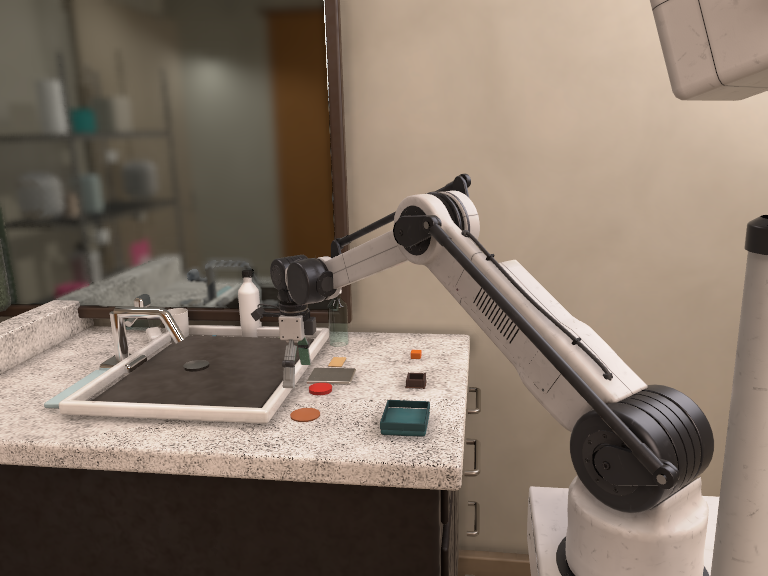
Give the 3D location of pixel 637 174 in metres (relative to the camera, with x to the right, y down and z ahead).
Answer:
(0.733, -0.328, 1.870)

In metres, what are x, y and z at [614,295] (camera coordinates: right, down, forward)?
(0.700, 0.023, 1.966)

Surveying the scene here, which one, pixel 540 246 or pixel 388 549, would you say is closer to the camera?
pixel 388 549

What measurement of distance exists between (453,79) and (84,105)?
3.723 ft

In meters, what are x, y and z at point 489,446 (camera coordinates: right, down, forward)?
(0.351, 0.527, 2.150)

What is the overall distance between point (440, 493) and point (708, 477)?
3.646 feet

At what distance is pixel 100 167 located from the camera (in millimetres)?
2042

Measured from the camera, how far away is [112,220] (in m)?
2.081

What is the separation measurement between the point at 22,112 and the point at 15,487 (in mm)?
1169

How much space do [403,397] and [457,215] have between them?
0.720m

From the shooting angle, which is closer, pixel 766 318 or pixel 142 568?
pixel 766 318

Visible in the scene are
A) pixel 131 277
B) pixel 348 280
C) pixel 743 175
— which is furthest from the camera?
pixel 131 277

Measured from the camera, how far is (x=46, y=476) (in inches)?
59.90

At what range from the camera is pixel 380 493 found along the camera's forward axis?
55.16 inches

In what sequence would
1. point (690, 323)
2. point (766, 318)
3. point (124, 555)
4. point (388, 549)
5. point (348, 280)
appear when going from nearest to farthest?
1. point (766, 318)
2. point (348, 280)
3. point (388, 549)
4. point (124, 555)
5. point (690, 323)

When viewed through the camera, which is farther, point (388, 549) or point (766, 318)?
point (388, 549)

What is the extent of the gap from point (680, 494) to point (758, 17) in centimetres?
54.6

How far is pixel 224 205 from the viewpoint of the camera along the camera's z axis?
6.604 ft

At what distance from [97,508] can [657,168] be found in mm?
1728

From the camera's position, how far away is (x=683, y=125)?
1820 mm

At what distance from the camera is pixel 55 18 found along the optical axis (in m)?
1.945

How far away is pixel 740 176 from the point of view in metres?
1.831

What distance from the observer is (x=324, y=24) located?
1.835 m
